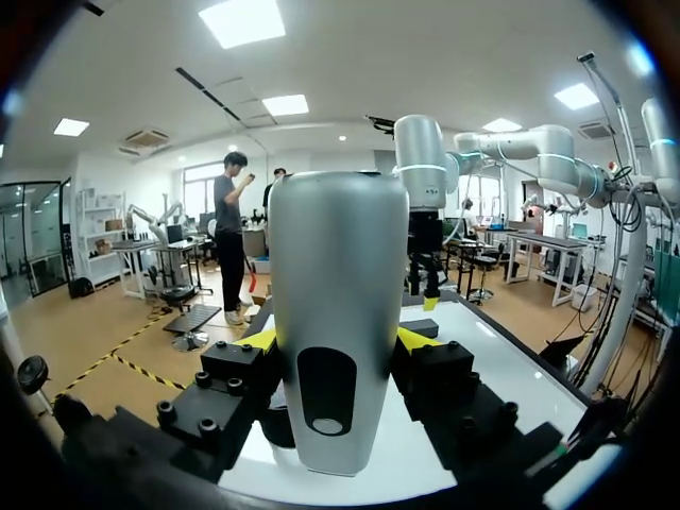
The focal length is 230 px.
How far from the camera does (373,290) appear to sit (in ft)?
0.250

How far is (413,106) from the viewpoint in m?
2.822

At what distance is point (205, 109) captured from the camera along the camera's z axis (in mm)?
2356

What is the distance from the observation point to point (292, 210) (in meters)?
0.073

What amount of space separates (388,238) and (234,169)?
2.105m

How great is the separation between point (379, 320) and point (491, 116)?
415.7cm

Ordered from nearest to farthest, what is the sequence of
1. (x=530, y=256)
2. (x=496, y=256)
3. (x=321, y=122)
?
(x=496, y=256) < (x=530, y=256) < (x=321, y=122)

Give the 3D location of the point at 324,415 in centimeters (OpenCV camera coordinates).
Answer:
(-0.7, 7.7, 8.1)

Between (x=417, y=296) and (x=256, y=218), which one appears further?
(x=256, y=218)

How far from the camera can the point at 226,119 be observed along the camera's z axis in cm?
287.3

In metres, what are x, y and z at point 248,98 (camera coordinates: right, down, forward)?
(-1.232, -2.015, 2.345)

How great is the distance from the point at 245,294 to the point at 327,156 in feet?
12.210

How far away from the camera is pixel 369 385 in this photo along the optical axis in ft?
0.273

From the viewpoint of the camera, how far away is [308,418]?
0.083 m

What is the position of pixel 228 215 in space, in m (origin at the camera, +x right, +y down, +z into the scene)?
(-0.976, -0.290, 1.797)

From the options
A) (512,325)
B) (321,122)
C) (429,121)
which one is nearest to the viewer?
(429,121)

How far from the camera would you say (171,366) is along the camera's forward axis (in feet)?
3.880

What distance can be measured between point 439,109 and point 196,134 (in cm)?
423.2

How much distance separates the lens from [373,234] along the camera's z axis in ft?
0.239

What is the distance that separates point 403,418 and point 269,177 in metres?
5.445

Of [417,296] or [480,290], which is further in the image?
[480,290]

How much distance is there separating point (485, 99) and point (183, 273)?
5.042 m
